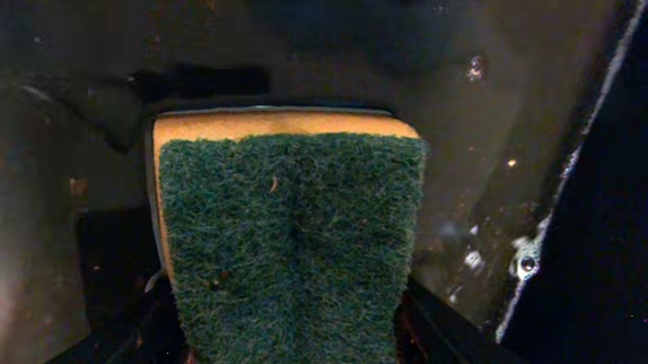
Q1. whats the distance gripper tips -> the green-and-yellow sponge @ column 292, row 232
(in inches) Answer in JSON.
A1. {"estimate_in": 1.1}

